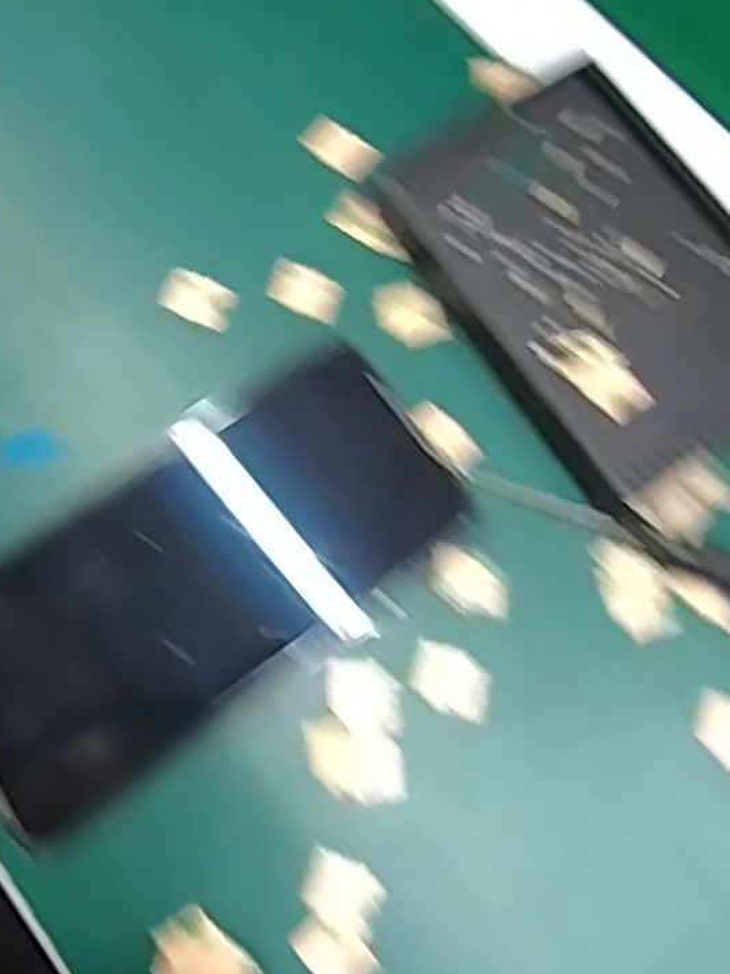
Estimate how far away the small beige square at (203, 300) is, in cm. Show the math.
Endpoints: (163, 282), (231, 316)
Real span ≈ 2.6 cm
Span in the image = sqrt((231 - 163)^2 + (316 - 282)^2) = 76 px
Focal length ≈ 980 px
Distance from the camera = focal length * real span / span in the image = 980 * 2.6 / 76 = 33.5 cm
